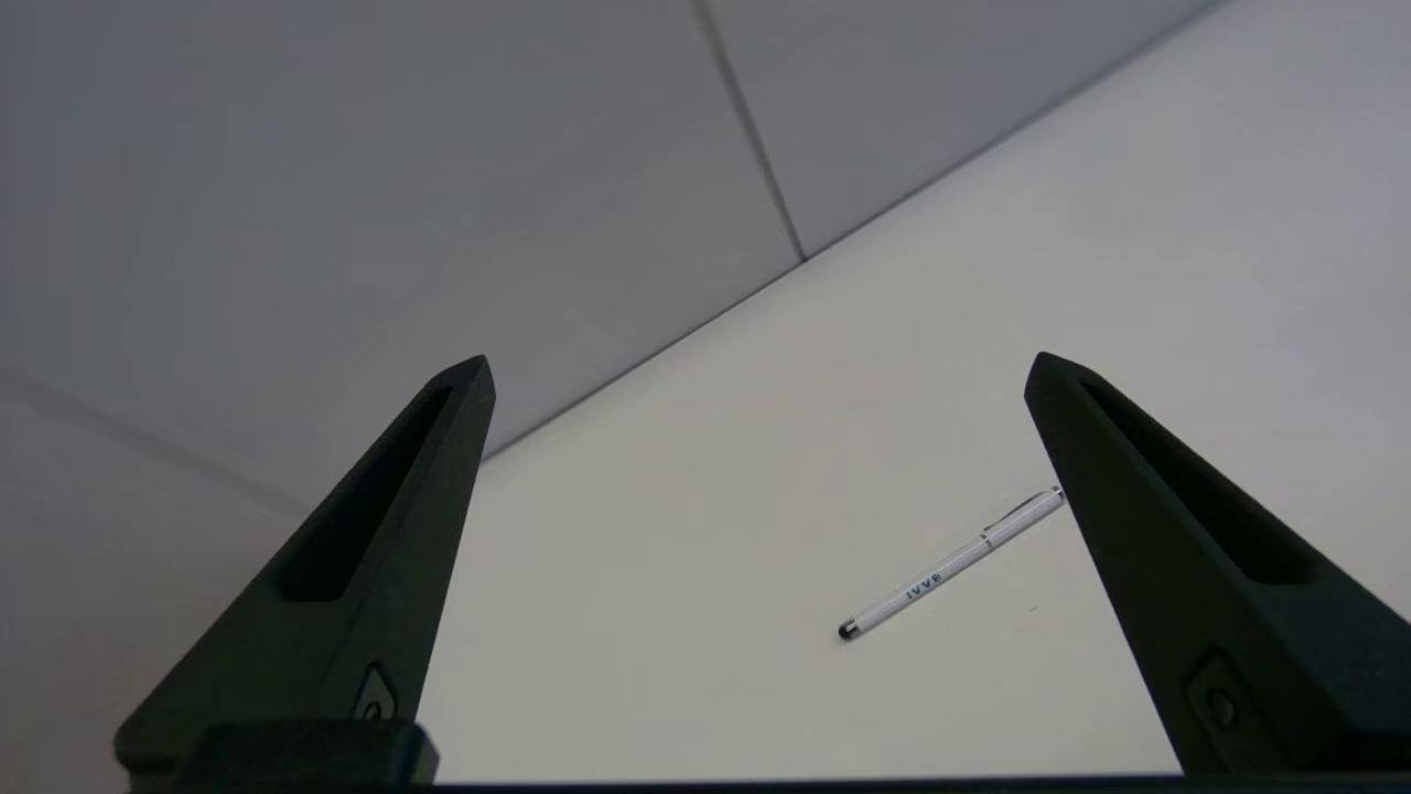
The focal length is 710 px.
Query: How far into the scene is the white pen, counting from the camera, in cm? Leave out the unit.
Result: 38.1
